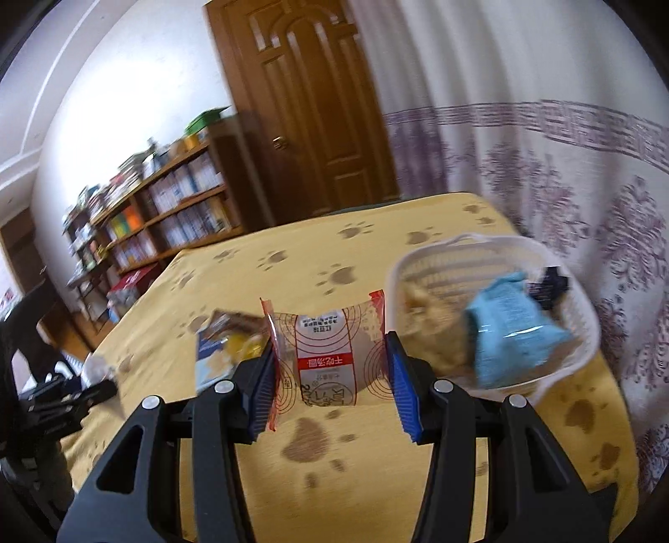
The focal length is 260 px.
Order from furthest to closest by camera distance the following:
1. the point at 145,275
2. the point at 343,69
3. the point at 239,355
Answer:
the point at 145,275 → the point at 343,69 → the point at 239,355

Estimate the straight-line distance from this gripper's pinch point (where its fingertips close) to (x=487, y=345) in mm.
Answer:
118

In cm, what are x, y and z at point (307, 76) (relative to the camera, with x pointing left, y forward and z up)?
(13.4, 105.0, 103.7)

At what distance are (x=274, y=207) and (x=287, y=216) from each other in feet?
0.323

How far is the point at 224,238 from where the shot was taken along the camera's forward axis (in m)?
1.420

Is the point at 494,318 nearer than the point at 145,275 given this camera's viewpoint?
Yes

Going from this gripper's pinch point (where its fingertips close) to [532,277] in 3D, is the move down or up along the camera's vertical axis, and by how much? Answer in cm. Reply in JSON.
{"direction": "up", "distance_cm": 3.2}

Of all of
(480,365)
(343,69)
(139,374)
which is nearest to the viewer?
(480,365)

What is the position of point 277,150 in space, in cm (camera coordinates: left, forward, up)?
(30.9, 131.0, 69.5)

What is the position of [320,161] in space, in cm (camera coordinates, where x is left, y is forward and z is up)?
(6.9, 131.7, 61.9)

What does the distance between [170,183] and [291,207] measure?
32.08 inches

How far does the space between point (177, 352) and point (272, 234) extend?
350 millimetres

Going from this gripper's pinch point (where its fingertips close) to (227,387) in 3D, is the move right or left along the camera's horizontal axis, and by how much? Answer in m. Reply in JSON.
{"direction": "left", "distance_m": 0.035}

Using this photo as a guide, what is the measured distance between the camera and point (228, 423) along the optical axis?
6.1cm

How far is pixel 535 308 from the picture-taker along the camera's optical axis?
139 mm

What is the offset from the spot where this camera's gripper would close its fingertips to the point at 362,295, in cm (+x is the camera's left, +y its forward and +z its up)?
(-3.7, 20.0, 0.8)

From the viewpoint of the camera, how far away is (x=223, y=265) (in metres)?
0.527

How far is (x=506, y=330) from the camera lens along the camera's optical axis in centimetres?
14.9

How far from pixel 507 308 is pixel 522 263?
0.093 meters

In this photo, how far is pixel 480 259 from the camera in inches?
9.31

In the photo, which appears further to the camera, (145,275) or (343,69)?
(145,275)

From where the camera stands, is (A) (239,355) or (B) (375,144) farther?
(B) (375,144)

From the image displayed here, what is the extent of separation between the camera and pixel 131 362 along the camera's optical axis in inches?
12.54

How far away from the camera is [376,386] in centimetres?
9.7

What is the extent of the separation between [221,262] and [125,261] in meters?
2.025

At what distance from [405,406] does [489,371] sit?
119 millimetres

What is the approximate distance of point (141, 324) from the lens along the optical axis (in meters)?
0.409
